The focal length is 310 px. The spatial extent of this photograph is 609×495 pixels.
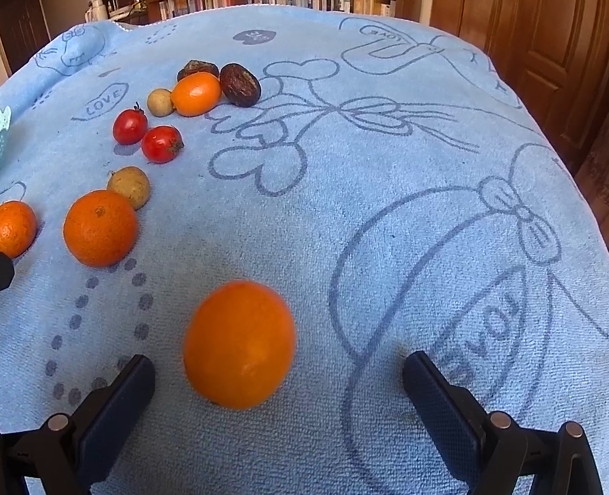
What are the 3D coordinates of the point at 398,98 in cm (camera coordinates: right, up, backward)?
(8.7, 13.6, -24.5)

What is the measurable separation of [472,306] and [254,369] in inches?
4.04

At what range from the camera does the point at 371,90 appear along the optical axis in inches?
9.85

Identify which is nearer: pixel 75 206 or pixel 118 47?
pixel 75 206

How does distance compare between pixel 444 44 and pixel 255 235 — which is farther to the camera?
pixel 444 44

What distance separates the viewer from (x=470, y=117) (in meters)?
0.24

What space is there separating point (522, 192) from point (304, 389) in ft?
0.65

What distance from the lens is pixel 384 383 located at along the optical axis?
10.5cm

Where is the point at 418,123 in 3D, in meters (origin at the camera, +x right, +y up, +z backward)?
(0.093, 0.099, -0.219)

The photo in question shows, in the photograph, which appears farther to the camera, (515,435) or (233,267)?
(233,267)

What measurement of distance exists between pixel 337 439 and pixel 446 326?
0.217 feet

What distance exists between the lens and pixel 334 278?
134 millimetres

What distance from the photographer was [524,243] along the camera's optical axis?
149 millimetres

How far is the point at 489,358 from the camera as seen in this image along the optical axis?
10.9cm

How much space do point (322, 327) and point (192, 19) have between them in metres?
0.59

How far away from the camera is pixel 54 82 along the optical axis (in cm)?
31.2

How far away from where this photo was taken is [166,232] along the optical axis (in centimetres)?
14.7

